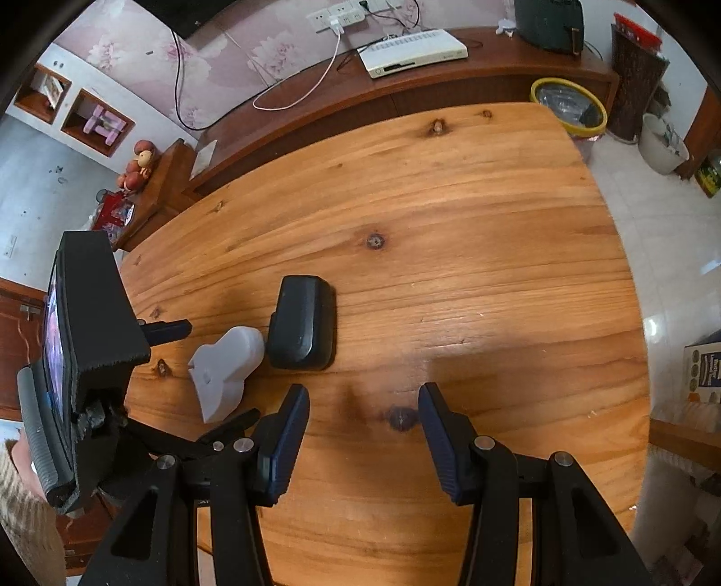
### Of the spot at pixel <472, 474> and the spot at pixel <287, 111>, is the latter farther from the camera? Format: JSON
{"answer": true}

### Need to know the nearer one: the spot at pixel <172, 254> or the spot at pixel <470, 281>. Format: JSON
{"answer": "spot at pixel <470, 281>"}

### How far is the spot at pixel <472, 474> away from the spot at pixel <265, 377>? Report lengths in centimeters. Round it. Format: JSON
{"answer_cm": 16}

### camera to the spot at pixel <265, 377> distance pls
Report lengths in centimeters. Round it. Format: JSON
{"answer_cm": 19}

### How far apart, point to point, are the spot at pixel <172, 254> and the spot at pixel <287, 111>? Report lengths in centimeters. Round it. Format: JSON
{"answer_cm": 74}

